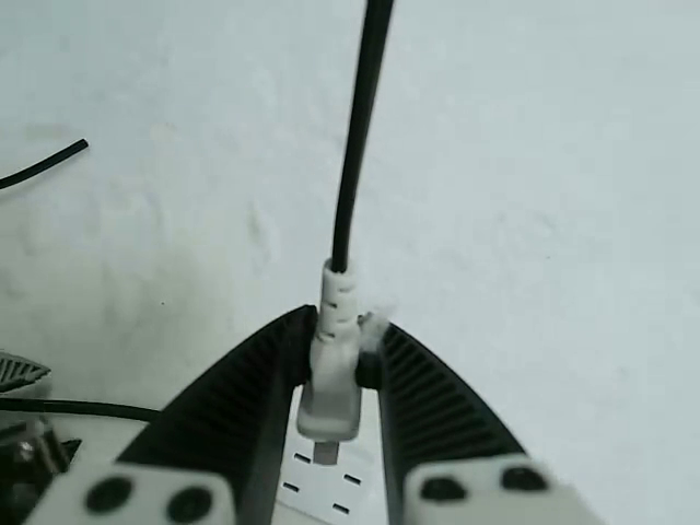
> Which has more distance from the camera: the outlet socket at pixel 318,480 or the white plug at pixel 330,383?
outlet socket
> Which has more distance from the camera: pixel 400,147 or pixel 256,400?
pixel 400,147
> Estimate the camera's range to pixel 372,198. (Unit: centimeters) Digits only.
23.4
> how far away is pixel 163,135 from the camera in this shot
(Unit: centimeters) Digits only.
23.3
> What is the depth value of pixel 247,273 (centimeters)? Digits only.
22.6
> What's the depth to pixel 655,175 (centimeters)? Digits only.
24.4
